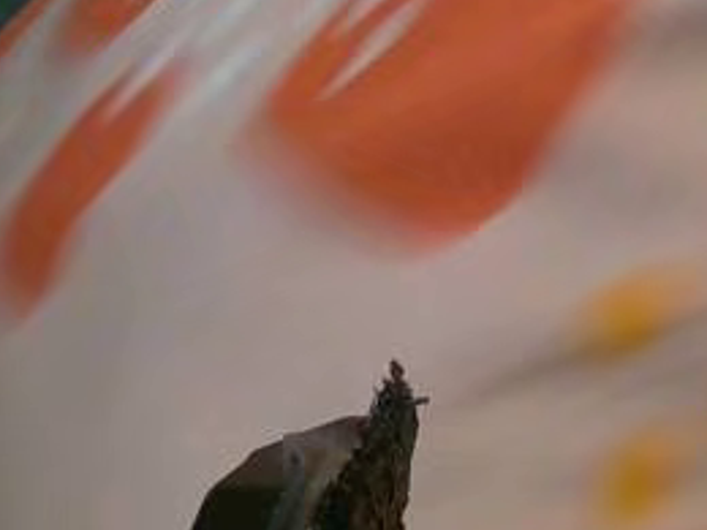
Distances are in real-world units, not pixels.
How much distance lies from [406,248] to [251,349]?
0.029 metres

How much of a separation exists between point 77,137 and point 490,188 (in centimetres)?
10.3

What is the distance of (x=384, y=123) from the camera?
0.176 metres

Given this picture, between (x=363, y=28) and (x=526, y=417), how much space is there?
7.3cm

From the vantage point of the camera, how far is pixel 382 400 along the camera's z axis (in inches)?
4.57

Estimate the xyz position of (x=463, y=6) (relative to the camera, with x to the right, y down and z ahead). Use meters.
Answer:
(0.018, -0.041, 0.182)

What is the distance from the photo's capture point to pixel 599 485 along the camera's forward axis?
162 mm

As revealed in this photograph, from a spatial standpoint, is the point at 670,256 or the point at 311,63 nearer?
the point at 670,256

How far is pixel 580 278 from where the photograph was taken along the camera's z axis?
0.534 feet

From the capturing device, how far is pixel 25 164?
25.1 centimetres

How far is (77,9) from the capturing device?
285 mm

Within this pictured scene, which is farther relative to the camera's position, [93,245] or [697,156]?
[93,245]

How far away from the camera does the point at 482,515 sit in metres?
0.159

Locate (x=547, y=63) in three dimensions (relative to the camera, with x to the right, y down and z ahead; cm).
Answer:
(3.0, -3.0, 16.8)

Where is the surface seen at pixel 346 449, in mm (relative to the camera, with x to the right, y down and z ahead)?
(0, 16, 93)

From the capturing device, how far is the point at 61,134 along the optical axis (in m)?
0.243

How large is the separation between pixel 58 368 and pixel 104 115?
0.056 m

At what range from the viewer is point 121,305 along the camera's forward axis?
0.196 meters

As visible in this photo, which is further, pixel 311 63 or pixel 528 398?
pixel 311 63

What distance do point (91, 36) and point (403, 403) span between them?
0.166 meters

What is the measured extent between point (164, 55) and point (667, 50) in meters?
0.106
